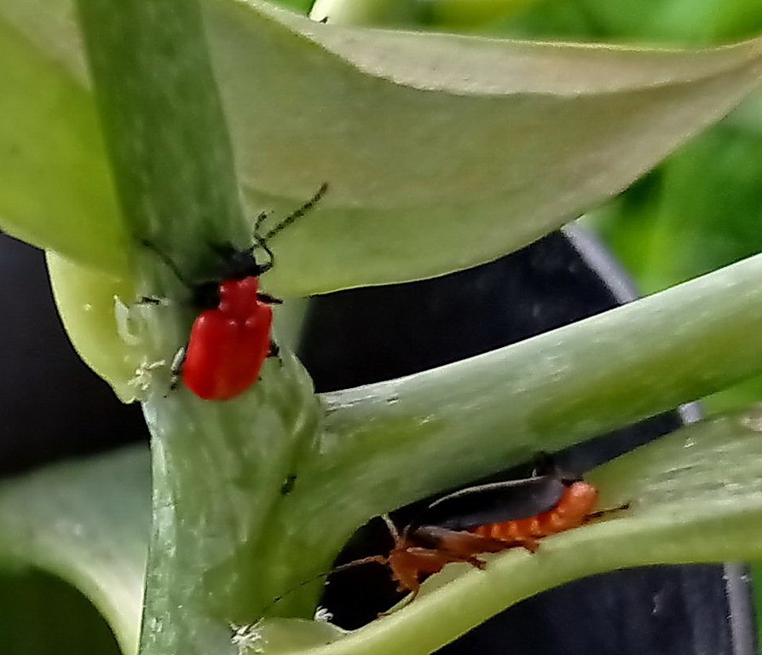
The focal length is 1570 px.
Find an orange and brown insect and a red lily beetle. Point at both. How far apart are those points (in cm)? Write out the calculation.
Orange and brown insect: pixel (482, 535), depth: about 8.3 cm
Red lily beetle: pixel (232, 317), depth: about 7.0 cm
Difference across the image: about 1.7 cm
Depth difference = 8.3 - 7.0 = 1.3 cm
Straight-line distance = sqrt(difference across the image^2 + depth difference^2) = sqrt(1.7^2 + 1.3^2) = 2.1 cm
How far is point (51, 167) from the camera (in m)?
0.066
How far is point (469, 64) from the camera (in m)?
0.072
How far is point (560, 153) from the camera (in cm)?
7.4
